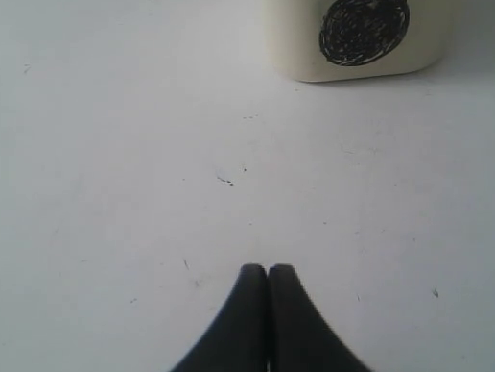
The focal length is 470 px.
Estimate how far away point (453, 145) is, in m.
0.333
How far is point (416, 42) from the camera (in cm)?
37.1
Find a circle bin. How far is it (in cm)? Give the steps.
Pixel: (368, 22)
Endpoints: (264, 22), (452, 22)
Size in the image = 452 - 264 = 188 px
Real size ≈ 14.6 cm
Distance = focal length × real size / size in the image = 470 × 14.6 / 188 = 36.5 cm
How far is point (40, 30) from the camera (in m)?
0.508
